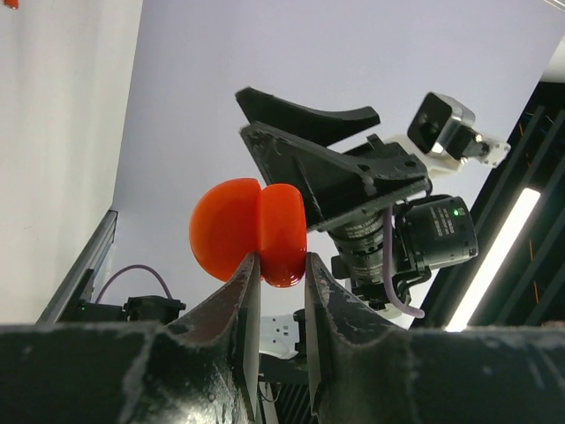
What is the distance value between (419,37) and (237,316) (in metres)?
0.83

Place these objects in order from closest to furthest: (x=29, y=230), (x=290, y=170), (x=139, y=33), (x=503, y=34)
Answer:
(x=290, y=170)
(x=29, y=230)
(x=139, y=33)
(x=503, y=34)

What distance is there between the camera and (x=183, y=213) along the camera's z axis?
780 millimetres

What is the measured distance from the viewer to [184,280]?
2.782ft

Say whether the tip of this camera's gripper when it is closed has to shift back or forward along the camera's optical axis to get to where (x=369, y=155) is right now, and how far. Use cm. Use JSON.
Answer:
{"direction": "forward", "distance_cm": 12.3}

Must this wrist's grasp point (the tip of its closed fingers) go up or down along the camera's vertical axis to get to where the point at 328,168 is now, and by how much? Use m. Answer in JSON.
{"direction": "up", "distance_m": 0.048}

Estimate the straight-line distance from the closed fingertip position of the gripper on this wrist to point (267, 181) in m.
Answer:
0.09

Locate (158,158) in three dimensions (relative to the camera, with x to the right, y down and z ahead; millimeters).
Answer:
(-272, -111, 722)

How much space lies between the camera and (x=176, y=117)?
698 mm

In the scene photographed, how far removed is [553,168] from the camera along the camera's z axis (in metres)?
2.29

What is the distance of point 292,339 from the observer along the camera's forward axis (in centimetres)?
54.3

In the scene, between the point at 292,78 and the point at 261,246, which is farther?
the point at 292,78

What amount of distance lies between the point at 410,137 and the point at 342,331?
0.26m

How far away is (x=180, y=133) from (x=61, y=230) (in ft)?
1.24

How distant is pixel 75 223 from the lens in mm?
436

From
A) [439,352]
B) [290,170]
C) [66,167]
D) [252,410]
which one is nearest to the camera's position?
[439,352]

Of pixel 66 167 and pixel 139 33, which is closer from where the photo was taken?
pixel 66 167

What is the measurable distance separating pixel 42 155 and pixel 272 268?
0.844 ft

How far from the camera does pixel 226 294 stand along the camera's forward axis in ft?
0.31

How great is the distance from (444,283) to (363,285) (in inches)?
100.94

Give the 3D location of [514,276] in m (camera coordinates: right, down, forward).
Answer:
(1.570, 0.448, 2.361)

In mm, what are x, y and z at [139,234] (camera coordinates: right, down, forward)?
(-337, 53, 777)

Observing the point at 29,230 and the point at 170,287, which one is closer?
the point at 29,230

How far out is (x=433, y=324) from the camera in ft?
9.11

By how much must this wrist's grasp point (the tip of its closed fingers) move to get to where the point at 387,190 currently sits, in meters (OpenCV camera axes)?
(0.071, -0.034, 0.087)

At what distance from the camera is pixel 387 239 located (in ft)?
0.92

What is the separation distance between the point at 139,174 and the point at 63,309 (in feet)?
1.17
